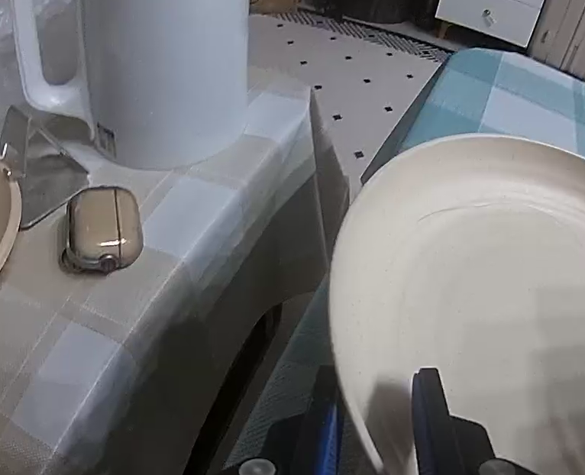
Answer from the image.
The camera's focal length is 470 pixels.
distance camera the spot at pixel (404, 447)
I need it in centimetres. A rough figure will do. 12cm
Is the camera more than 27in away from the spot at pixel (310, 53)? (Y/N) Y
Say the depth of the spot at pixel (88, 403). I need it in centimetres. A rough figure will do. 28cm
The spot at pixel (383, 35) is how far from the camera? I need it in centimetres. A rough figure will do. 183cm
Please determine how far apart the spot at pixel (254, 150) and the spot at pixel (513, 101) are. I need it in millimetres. 257mm
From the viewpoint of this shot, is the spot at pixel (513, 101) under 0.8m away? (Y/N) Y
